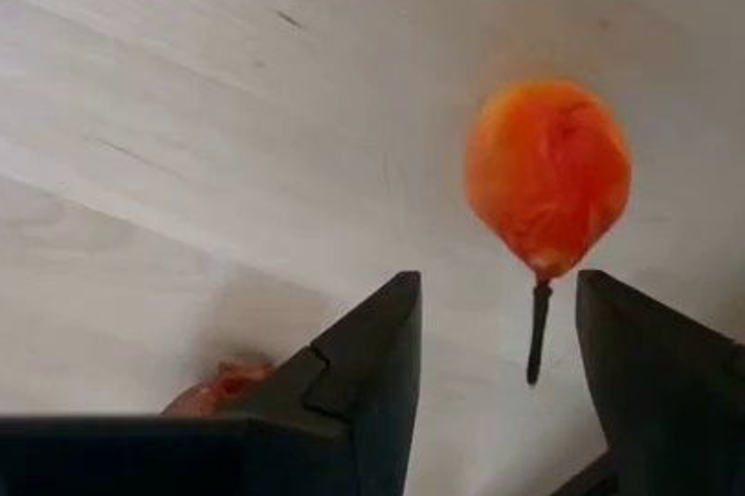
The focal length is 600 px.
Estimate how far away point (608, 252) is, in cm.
13.1
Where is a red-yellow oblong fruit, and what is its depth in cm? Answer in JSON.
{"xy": [549, 162], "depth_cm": 9.3}
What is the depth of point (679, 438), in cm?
6.9
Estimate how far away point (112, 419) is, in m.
0.035
